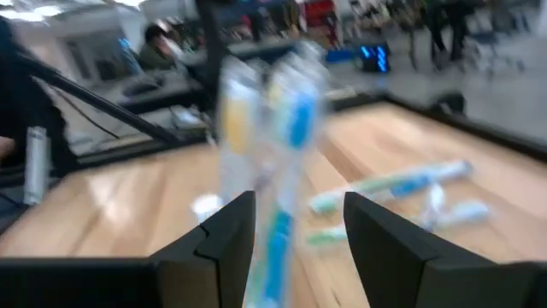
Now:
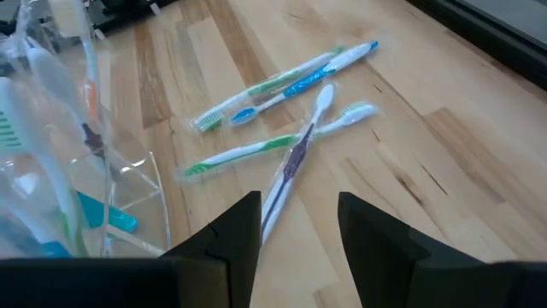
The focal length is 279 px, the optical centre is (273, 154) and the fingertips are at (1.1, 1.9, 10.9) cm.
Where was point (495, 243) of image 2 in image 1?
out of view
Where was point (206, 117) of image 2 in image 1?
[318, 201]
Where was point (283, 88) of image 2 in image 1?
[390, 189]
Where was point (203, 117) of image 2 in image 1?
[315, 201]
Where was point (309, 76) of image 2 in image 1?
[414, 183]
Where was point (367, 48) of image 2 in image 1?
[464, 167]
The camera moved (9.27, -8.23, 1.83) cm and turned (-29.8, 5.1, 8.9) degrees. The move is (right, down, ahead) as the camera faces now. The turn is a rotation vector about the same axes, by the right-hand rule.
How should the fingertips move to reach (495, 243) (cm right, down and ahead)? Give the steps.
Match in image 1: out of view, so can't triangulate
Estimated depth ~ 18.2 cm
Right of the camera ~ 14.6 cm
Down from the camera ~ 5.9 cm
Offset = (right, down, depth) - fingertips = (14.6, 5.9, 18.2) - (1.1, 1.9, 10.9) = (13.5, 4.0, 7.3) cm
If I closed now, would that point be between the fingertips? no
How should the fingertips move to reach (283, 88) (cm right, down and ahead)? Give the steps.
Match in image 1: (390, 189)
Lens distortion: small
With the camera's turn undone = (390, 189) rotated by (29.8, -5.1, -8.9) degrees = (363, 21)
Disparity in x = 363 - 283 = 80 px
Pixels from centre = 363 - 273 = 90 px
Depth = (focal length * move right - pixels from centre * move ahead) / disparity = (279 * 9.27 - 90 * 1.83) / 80 = (2586.33 - 164.7) / 80 = 2421.63 / 80 = 30.3 cm
Right of the camera = (x - centre x) * depth / focal length = (283 - 273) * 30.3 / 279 = 1.1 cm
Down from the camera = (y - centre y) * depth / focal length = (88 - 154) * 30.3 / 279 = -7.2 cm
Offset = (right, down, depth) - fingertips = (1.1, -7.2, 30.3) - (1.1, 1.9, 10.9) = (0.0, -9.1, 19.4) cm
If I closed now, would that point be between the fingertips? no
